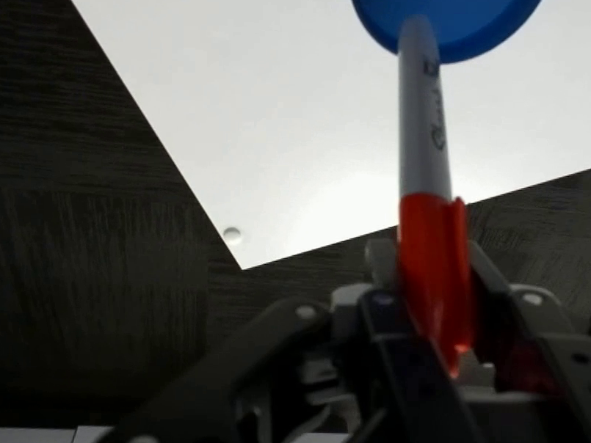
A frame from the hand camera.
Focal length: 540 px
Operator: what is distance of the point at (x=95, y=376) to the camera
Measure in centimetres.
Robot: 153.8 cm
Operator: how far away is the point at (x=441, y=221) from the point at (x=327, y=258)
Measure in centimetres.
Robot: 111.4 cm
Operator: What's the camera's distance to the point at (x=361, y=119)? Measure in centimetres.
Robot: 32.3 cm
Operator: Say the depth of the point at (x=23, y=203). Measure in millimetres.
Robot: 1126 mm
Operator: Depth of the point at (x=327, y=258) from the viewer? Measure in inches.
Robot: 49.5 in
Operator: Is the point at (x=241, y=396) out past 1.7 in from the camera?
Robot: Yep
